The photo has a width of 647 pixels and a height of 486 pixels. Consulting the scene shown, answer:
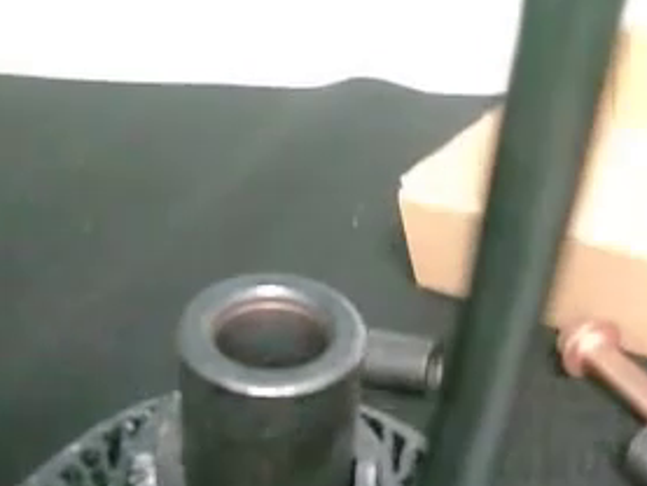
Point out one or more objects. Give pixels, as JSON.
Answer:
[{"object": "dark cable", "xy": [529, 230]}]

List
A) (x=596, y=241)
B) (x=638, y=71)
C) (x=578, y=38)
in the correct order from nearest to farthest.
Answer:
(x=578, y=38) < (x=596, y=241) < (x=638, y=71)

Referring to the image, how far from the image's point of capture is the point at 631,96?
435 millimetres

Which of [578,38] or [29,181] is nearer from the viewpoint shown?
[578,38]

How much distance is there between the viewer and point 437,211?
34.1 centimetres

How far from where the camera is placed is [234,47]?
55.9 cm

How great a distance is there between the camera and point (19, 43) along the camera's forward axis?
62.6cm

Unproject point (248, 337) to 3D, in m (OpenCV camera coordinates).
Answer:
(-0.008, 0.010, 0.116)

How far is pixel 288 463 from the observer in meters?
0.107

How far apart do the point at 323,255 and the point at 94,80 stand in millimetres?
278

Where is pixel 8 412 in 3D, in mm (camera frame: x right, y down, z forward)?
(-110, 59, 366)

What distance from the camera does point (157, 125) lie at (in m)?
0.561

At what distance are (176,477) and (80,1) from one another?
511 mm

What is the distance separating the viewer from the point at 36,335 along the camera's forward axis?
0.405 metres

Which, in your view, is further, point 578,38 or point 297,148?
point 297,148

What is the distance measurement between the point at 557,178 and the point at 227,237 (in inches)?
15.11

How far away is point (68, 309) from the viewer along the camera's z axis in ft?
1.363

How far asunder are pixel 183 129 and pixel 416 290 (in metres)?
0.221
